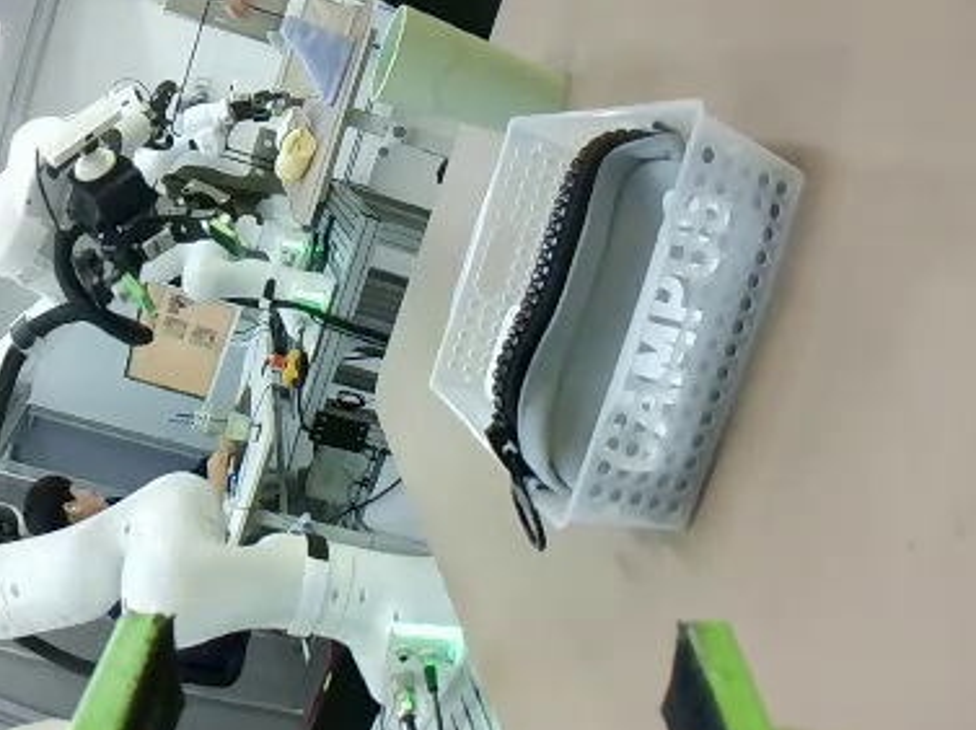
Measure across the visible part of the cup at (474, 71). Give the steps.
Physical size ≈ 7.5 cm
Opposite edges: (452, 122), (487, 41)
Size in pixels = √((487 − 452)² + (122 − 41)²) = 88 px
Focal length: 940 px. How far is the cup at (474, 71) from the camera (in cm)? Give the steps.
Depth = focal length × physical size ÷ size in pixels = 940 × 7.5 ÷ 88 = 80.1 cm
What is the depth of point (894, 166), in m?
0.36
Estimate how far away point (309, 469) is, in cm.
242.5
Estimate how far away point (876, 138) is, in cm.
37.4
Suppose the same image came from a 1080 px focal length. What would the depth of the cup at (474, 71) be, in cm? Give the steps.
Depth = focal length × physical size ÷ size in pixels = 1080 × 7.5 ÷ 88 = 92.0 cm
